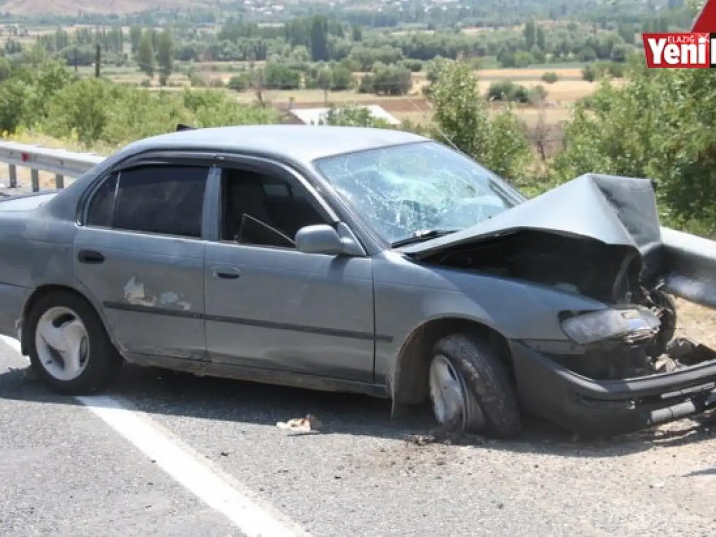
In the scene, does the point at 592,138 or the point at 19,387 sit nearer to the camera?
the point at 19,387

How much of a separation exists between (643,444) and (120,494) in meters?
2.54

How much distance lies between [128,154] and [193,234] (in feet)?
2.62

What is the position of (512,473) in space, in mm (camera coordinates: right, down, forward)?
(713, 942, 5478)

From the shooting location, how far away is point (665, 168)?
18365 mm

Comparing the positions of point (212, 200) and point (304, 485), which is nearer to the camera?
point (304, 485)

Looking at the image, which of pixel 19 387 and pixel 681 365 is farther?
pixel 19 387

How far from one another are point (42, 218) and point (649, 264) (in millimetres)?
3708

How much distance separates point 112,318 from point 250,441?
144 cm

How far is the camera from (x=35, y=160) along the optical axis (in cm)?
1745

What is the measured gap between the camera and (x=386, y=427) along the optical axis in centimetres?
636

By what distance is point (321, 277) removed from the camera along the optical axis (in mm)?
6307

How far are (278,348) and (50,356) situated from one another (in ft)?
5.74

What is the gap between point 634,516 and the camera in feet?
16.0

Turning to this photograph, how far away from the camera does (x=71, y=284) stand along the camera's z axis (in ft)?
23.7

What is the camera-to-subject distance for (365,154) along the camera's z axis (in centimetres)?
693

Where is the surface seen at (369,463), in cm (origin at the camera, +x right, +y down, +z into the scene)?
(5, 94, 571)

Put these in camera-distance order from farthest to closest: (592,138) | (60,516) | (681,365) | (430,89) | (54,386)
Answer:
(430,89) > (592,138) > (54,386) > (681,365) > (60,516)

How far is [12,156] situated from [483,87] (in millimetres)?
36312

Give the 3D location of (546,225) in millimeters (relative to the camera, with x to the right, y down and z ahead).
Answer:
(916, -208, 5796)

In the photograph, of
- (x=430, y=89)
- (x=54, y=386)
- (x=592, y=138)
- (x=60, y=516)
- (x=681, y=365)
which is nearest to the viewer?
(x=60, y=516)

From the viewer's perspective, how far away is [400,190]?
671cm

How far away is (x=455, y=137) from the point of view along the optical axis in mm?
41652
